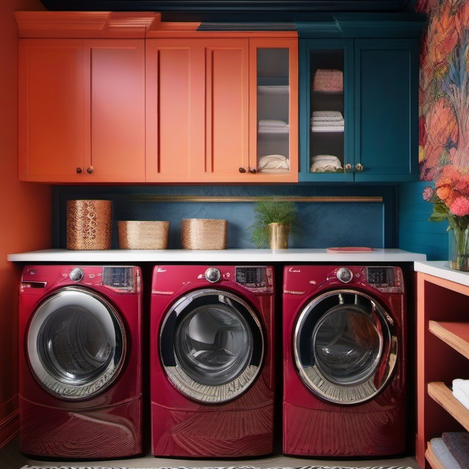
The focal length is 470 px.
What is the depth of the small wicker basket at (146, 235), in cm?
264.6
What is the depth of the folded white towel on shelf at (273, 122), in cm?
263.5
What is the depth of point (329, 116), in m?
2.64
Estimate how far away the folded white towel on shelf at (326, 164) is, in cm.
264.5
